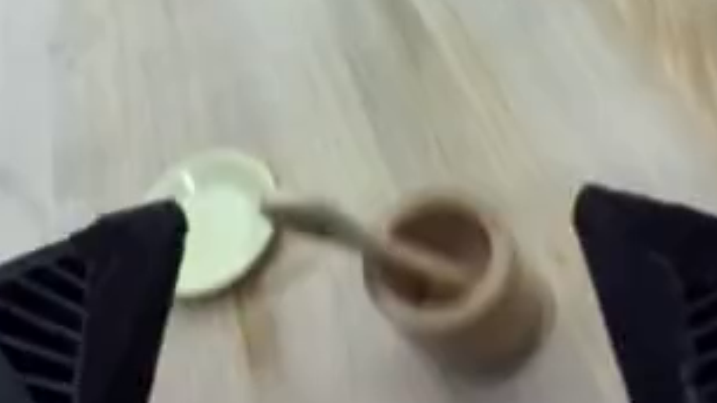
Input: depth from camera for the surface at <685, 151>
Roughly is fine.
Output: roughly 37 cm
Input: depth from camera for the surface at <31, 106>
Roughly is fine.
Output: roughly 53 cm
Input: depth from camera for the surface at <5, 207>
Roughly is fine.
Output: roughly 49 cm
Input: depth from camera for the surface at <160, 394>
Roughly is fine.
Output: roughly 40 cm
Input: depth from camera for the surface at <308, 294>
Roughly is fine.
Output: roughly 40 cm
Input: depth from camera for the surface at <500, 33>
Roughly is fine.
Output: roughly 44 cm
